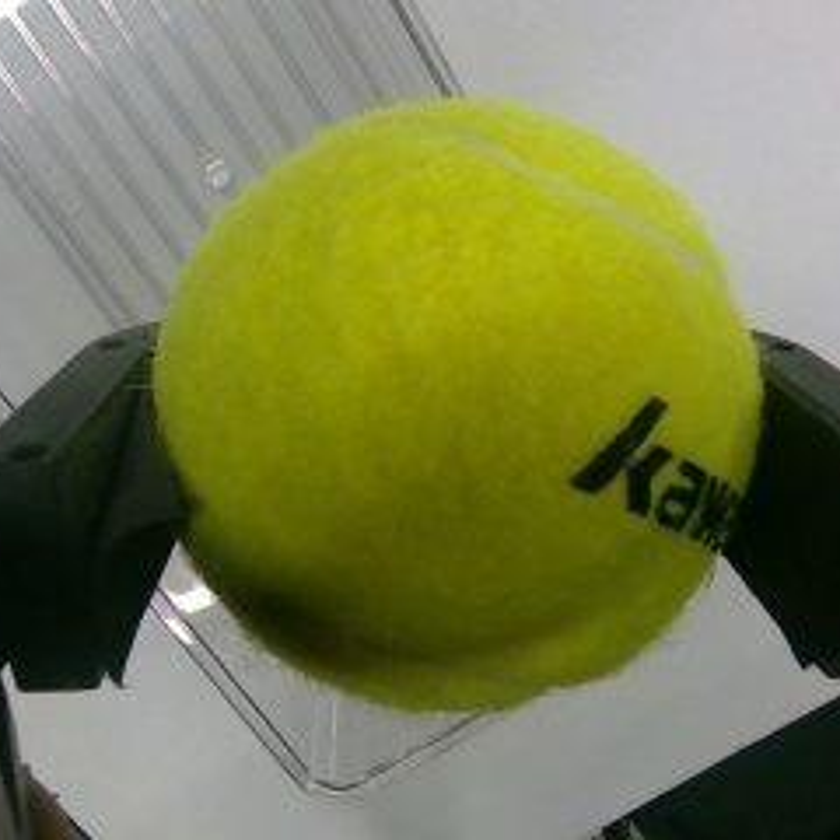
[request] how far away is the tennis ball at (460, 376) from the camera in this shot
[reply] 5.4 cm
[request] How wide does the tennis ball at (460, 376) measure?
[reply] 5.4 cm
